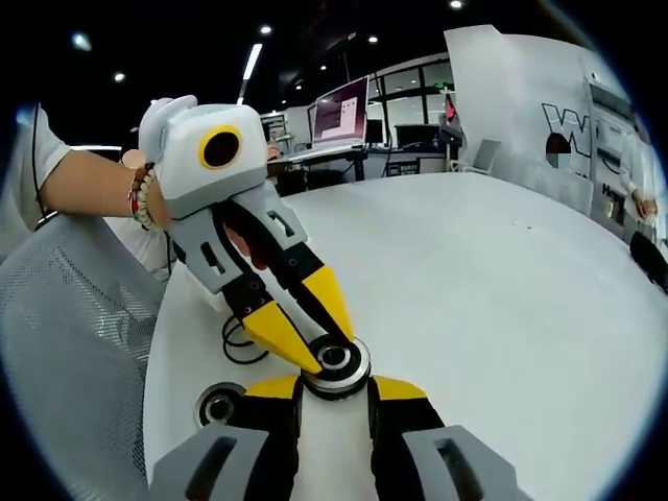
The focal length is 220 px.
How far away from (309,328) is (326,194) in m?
0.419

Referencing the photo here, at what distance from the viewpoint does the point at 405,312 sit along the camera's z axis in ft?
0.576

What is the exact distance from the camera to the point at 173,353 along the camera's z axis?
0.484ft

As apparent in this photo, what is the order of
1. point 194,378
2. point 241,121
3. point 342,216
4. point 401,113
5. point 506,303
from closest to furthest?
1. point 241,121
2. point 194,378
3. point 506,303
4. point 342,216
5. point 401,113

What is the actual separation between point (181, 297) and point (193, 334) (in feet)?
0.254

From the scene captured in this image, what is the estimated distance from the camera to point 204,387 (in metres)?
0.123

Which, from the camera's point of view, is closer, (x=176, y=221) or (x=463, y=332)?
(x=176, y=221)

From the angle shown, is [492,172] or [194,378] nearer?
[194,378]

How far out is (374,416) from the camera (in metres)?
0.079

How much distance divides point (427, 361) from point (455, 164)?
2.278 metres

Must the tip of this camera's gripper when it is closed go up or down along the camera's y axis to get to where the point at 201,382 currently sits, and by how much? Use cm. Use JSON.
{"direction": "down", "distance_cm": 2.6}

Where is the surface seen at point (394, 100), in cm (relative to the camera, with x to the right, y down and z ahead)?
(97.2, -277.8, 284.8)

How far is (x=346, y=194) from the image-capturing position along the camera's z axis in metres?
0.507

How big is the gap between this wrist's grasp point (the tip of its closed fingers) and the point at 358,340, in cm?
2.0

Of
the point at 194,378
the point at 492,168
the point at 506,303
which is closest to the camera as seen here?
the point at 194,378

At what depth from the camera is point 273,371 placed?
0.138 metres

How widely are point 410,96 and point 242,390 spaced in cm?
389.5

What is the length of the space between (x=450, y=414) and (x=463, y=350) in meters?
0.053

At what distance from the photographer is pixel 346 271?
0.234 meters

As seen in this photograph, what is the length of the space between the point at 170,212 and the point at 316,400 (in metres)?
0.148

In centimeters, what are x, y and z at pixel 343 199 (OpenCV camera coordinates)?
(1.7, -14.5, 47.0)

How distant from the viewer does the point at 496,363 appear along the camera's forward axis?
0.386 feet

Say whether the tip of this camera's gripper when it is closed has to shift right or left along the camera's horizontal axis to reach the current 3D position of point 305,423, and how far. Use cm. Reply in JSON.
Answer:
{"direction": "left", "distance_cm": 2.2}

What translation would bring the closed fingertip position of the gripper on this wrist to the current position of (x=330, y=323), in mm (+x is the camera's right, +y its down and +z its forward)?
(-8, -27, 8)

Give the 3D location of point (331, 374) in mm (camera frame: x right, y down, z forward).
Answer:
(-3, 62, 115)

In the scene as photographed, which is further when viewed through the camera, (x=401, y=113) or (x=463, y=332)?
(x=401, y=113)

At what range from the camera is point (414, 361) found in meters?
0.135
